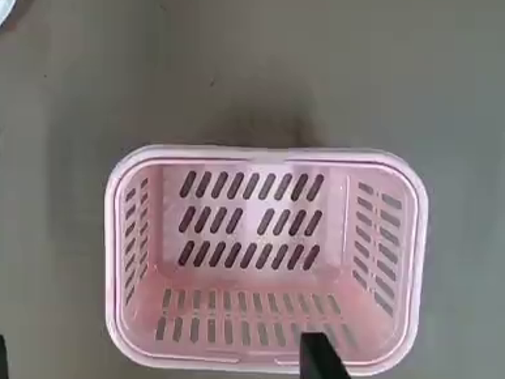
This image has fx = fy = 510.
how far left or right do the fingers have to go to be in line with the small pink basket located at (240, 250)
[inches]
right by 2.8 inches
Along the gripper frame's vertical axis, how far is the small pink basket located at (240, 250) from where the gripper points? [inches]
down by 4.0 inches
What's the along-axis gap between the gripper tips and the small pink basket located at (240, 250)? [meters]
0.428 meters
